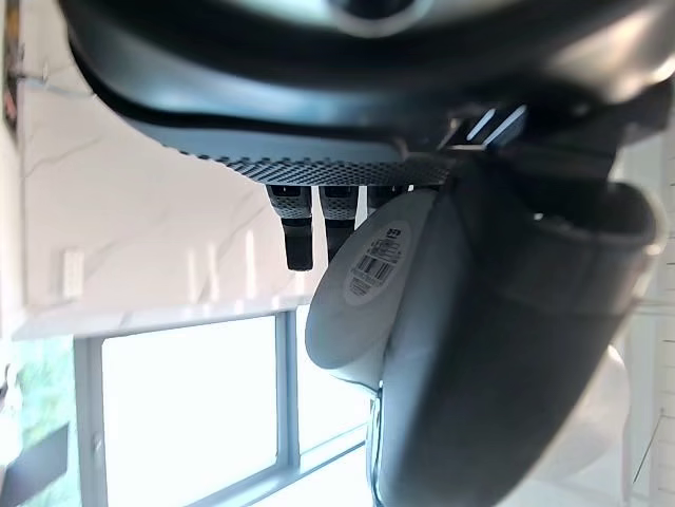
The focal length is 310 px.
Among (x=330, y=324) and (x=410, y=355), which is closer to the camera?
(x=410, y=355)

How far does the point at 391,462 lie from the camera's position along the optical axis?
0.207 feet

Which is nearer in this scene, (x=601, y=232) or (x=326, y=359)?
(x=601, y=232)

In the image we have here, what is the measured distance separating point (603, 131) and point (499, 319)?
0.101 ft

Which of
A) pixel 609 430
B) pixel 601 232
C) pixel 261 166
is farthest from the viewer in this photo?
pixel 609 430

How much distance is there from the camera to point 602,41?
0.040 meters

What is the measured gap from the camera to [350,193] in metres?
0.120

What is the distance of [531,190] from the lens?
0.045 metres

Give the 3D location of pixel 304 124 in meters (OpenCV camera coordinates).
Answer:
(-0.008, -0.023, 0.050)

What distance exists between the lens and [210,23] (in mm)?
40

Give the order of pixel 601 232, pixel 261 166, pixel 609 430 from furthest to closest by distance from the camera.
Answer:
pixel 609 430 > pixel 261 166 > pixel 601 232

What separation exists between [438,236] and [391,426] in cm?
3.8

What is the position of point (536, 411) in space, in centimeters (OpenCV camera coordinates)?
(2.7, 2.1, 4.8)

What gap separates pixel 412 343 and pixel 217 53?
0.053m

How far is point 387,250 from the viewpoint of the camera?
0.256ft

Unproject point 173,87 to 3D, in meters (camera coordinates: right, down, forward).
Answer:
(-0.026, -0.027, 0.046)

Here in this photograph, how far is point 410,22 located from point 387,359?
0.058m

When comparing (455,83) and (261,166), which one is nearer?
(455,83)

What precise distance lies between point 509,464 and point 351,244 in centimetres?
6.0

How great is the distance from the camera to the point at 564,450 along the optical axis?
0.118 m

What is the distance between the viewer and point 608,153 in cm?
4.5

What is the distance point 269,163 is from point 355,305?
3.8 cm

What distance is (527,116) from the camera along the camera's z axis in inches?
1.87
